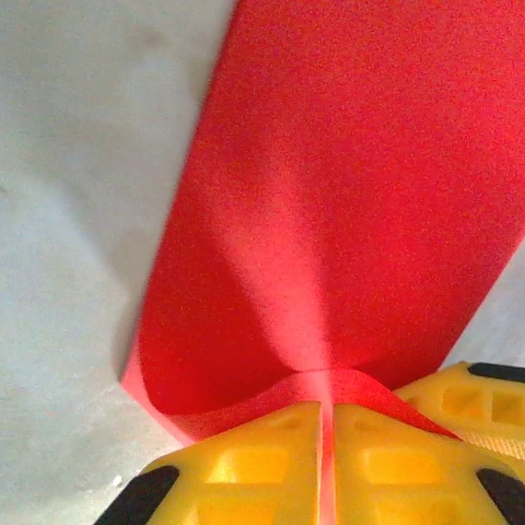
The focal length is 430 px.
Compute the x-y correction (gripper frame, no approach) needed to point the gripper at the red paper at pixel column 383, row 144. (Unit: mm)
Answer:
10 mm to the right / 57 mm up
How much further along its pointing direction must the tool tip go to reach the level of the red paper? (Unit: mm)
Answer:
16 mm
